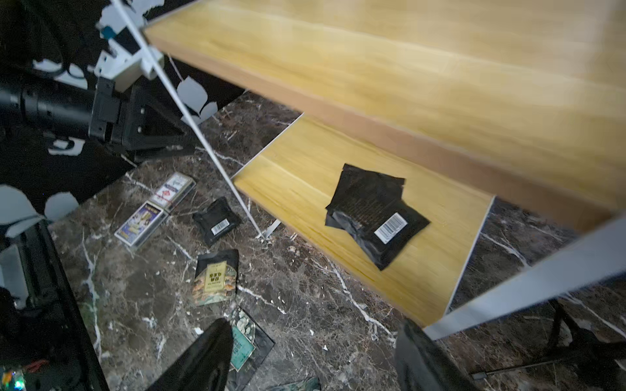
**Question:** How do the spot at (108, 334) and the white frame bar at (525, 291) compare, which is closer to the camera? Use a full sentence.
**Answer:** Of the two, the spot at (108, 334) and the white frame bar at (525, 291), the one nearest the camera is the white frame bar at (525, 291).

**Question:** Judge whether the spot at (533, 42) lies more than 20 cm away from the camera.
**Answer:** No

**Question:** From the camera, how far is the spot at (371, 50) in cm? Use a full sentence.
**Answer:** The camera sees the spot at (371, 50) at a depth of 11.4 cm.

**Question:** What's the depth of the spot at (213, 303) in this frame in cm? Use a full sentence.
**Answer:** The camera sees the spot at (213, 303) at a depth of 38.1 cm.

**Question:** Between the spot at (449, 75) and the spot at (62, 14), which is at greater depth? Use a full sentence.
**Answer:** Comparing the spot at (62, 14) and the spot at (449, 75), the more distant object is the spot at (62, 14).

**Question:** At what distance from the camera does the spot at (321, 284) appear in cm? Use a full sentence.
**Answer:** The spot at (321, 284) lies at roughly 38.1 cm from the camera.

